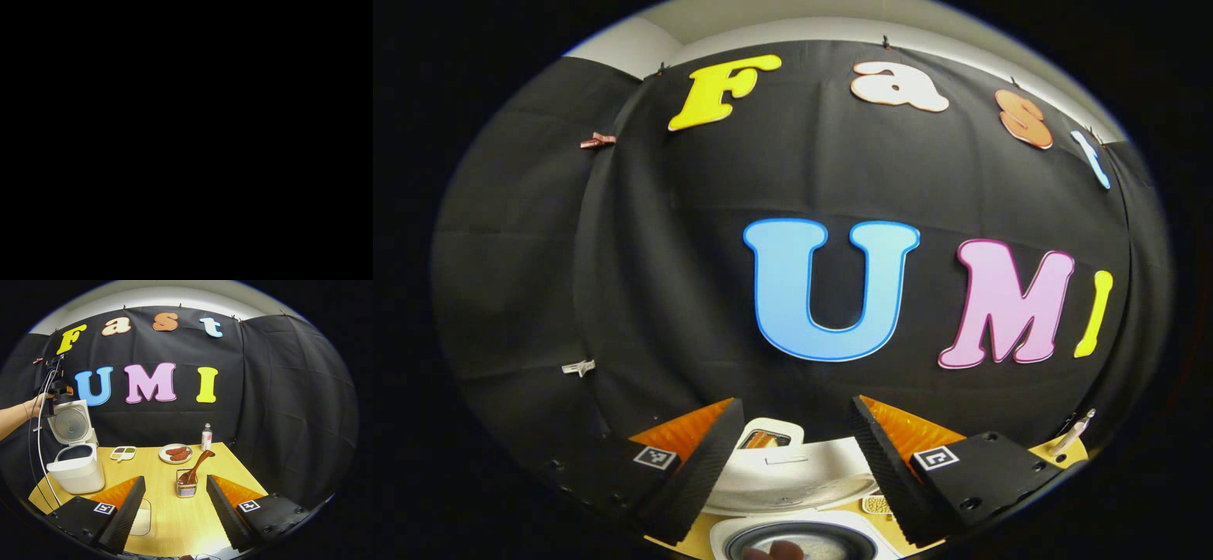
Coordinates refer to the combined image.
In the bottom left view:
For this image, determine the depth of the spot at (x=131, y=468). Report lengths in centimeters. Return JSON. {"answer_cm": 54.2}
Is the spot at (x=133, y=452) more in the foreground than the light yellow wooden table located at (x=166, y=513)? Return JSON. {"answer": false}
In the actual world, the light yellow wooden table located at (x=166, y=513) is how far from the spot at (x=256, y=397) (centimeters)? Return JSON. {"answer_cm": 101.5}
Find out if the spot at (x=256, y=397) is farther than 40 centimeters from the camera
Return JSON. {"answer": true}
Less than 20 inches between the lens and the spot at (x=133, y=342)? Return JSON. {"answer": false}
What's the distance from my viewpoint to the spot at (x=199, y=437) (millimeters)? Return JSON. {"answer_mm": 968}
